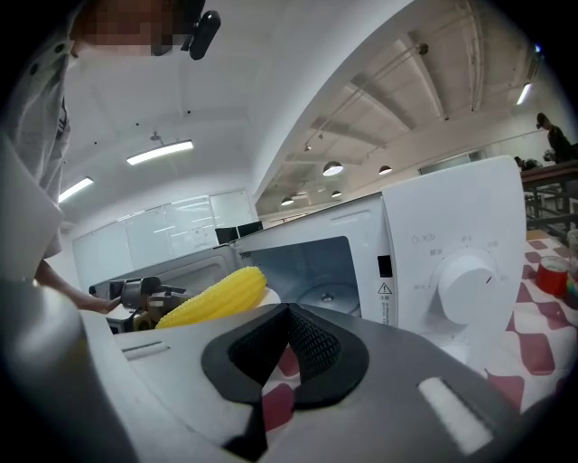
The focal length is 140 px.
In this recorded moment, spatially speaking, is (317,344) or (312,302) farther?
(312,302)

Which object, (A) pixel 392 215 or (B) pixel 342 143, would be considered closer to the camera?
(A) pixel 392 215

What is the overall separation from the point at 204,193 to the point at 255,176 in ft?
4.133

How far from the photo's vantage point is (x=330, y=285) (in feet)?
1.285

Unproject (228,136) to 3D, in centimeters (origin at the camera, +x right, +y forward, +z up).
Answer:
(-136.2, 255.2, 220.7)

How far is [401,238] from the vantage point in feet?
0.287

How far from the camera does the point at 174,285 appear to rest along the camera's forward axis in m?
0.240

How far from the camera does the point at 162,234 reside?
241.2 centimetres

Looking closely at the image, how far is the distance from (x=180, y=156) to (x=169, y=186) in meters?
0.736

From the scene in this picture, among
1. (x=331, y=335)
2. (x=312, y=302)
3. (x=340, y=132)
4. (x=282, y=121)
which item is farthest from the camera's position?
(x=340, y=132)

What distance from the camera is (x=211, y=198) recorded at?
9.585ft

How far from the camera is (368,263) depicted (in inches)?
4.98

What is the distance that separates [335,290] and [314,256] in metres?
0.162

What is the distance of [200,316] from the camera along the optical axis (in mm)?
118

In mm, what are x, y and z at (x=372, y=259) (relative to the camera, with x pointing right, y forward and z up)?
(82, 123, -26)

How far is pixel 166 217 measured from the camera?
2472mm

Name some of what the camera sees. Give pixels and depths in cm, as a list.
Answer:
- turntable [327, 295]: 33.9 cm

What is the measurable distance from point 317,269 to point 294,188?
5.090 meters
